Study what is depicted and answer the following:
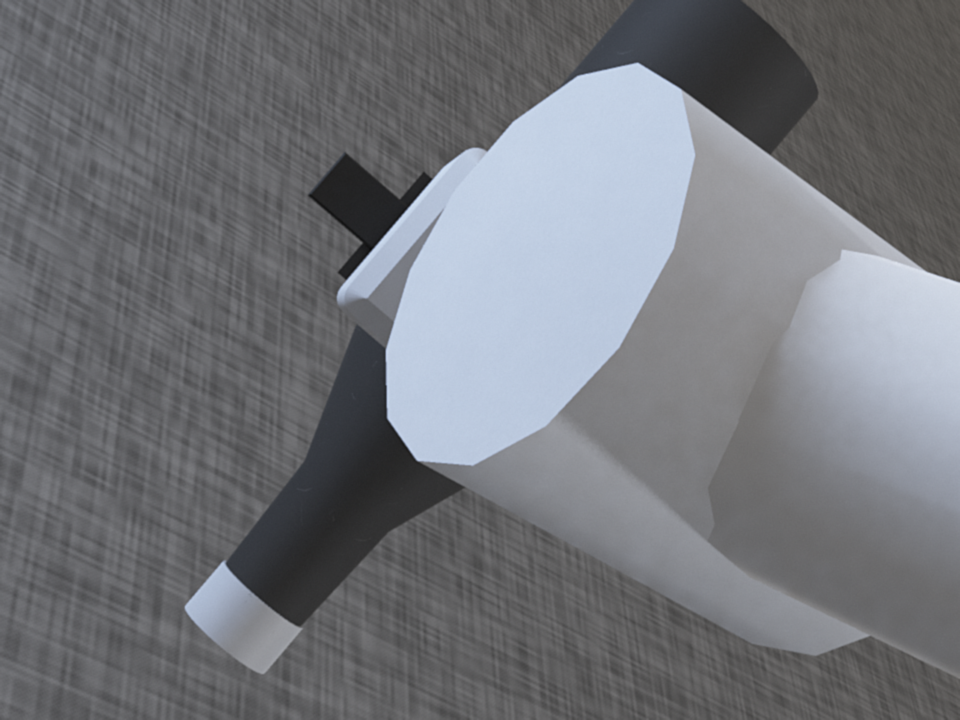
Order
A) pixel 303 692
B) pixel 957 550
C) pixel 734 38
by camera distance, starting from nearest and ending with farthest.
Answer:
pixel 957 550 < pixel 734 38 < pixel 303 692

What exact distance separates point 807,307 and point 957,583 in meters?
0.041

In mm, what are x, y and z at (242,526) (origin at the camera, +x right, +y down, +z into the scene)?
(-116, 81, 897)

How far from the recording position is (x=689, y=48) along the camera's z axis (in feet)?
1.683

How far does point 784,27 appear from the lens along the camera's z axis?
1999 mm

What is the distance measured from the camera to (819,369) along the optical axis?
0.761ft

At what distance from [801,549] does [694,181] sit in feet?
0.160

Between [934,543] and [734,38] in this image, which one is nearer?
[934,543]

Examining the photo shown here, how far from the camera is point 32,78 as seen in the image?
39.22 inches

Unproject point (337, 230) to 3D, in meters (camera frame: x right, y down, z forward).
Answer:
(-0.086, -0.079, 1.119)

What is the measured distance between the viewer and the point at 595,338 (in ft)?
0.759

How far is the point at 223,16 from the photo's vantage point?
1.177m

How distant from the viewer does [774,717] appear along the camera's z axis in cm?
113.5

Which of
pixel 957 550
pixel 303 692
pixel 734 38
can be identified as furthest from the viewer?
pixel 303 692

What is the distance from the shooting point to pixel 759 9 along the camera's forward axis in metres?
1.975

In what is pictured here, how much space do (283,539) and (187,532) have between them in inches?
14.15

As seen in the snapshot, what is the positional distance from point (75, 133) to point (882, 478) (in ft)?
2.712

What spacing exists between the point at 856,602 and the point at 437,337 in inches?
2.76

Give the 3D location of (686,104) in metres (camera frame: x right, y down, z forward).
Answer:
(0.027, -0.033, 0.241)

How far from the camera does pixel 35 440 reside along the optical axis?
834 mm

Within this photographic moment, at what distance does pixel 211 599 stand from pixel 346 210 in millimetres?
132

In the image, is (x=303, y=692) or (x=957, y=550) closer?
(x=957, y=550)
